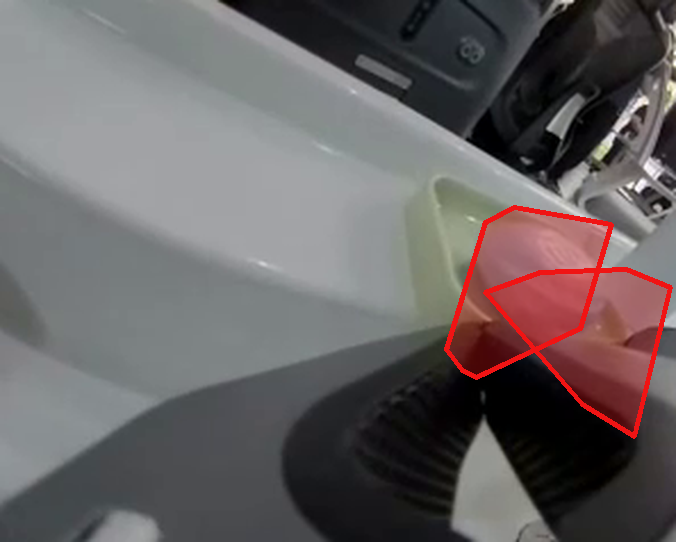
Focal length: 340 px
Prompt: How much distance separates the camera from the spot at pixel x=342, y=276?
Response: Around 12.0 cm

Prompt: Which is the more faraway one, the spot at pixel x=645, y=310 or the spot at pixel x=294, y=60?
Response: The spot at pixel x=645, y=310

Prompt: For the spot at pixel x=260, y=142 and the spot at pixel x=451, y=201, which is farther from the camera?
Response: The spot at pixel x=451, y=201

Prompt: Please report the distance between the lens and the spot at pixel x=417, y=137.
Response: Around 16.4 cm

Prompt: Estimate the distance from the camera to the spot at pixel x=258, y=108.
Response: Around 14.7 cm

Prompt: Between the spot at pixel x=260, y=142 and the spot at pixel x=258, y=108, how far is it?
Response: Around 2.2 cm

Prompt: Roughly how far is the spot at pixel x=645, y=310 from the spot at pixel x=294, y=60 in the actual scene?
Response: Around 25.1 cm

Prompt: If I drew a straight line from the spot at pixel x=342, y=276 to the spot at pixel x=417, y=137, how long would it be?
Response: Around 9.0 cm

